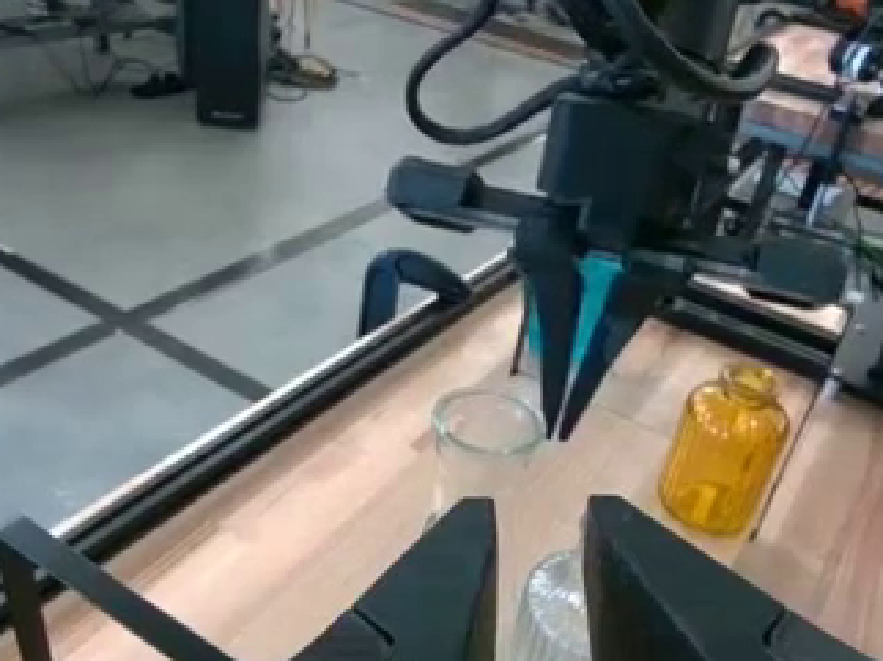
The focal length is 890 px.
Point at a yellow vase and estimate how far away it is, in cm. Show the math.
Location: (733, 423)
Opposite edges: (701, 527), (754, 368)
Size in the image = √((754 - 701)² + (527 - 368)²) = 168 px
Real size ≈ 10.0 cm
Depth = focal length × real size / size in the image = 890 × 10.0 / 168 = 53.0 cm
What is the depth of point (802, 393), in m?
0.784
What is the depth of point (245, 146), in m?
3.500
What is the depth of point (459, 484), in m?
0.352
